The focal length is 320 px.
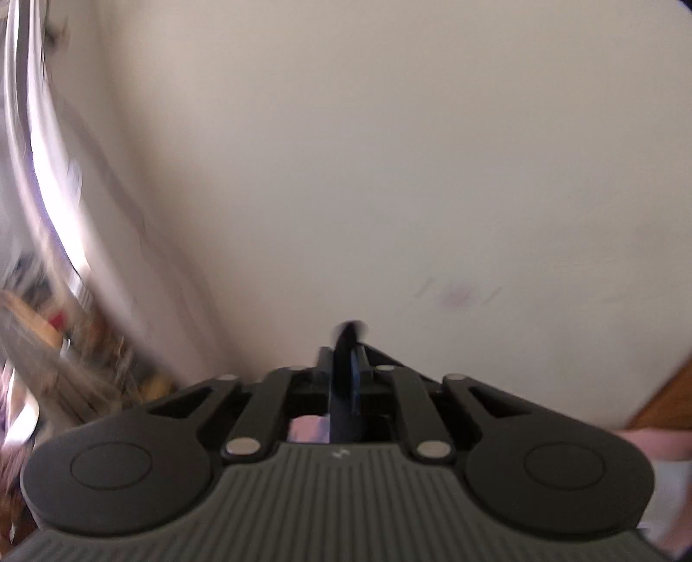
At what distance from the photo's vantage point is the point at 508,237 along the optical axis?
0.863 feet

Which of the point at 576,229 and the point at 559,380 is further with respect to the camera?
the point at 559,380

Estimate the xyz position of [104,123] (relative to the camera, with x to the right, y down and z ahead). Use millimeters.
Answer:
(-461, -303, 456)

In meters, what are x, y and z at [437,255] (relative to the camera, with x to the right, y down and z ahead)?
(0.102, -0.022, 0.319)

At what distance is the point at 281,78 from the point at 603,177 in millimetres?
325

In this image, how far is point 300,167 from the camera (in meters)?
0.353

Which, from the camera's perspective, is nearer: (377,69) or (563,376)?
(377,69)

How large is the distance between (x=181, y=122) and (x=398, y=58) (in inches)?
13.81

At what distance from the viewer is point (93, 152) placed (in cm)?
45.6

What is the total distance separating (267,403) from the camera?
0.240ft

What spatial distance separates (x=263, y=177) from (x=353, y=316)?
22.6 cm

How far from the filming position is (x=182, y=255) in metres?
0.637

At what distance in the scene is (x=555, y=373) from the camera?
302 mm

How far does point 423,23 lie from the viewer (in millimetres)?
196

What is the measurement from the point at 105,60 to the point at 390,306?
0.730 m

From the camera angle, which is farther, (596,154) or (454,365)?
(454,365)

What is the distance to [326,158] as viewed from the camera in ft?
1.075
